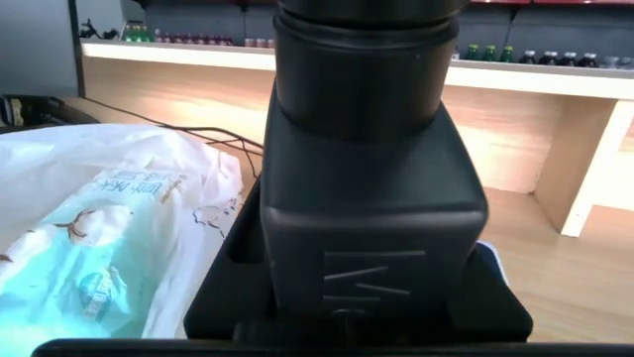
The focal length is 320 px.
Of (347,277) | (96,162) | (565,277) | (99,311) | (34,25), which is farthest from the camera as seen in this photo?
(34,25)

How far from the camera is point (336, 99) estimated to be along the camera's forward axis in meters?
0.056

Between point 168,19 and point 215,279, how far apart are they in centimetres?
243.0

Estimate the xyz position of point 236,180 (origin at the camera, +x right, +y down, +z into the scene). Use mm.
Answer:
(-96, 0, 394)

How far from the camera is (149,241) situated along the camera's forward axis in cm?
27.1

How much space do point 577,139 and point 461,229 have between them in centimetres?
44.1

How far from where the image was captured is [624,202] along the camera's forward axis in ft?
1.416

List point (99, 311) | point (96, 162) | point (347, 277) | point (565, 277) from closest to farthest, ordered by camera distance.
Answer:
point (347, 277), point (99, 311), point (96, 162), point (565, 277)

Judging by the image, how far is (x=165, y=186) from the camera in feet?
1.071

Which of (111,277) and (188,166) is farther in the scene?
(188,166)

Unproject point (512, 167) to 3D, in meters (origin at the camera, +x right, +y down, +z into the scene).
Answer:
(0.289, -0.020, 0.471)

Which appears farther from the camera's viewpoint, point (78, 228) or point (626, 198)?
point (626, 198)

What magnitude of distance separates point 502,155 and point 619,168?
5.35 inches

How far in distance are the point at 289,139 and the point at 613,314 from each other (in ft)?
1.427

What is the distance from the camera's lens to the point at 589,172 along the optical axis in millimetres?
356

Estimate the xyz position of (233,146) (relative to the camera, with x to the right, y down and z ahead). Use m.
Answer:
(-0.153, -0.064, 0.604)

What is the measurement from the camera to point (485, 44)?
5.905ft

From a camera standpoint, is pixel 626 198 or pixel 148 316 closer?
pixel 148 316

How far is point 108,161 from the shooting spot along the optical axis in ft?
0.969

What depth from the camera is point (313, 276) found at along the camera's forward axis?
0.197 feet

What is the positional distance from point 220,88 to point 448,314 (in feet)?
1.860

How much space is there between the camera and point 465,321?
0.067 metres

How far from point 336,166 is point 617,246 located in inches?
21.54
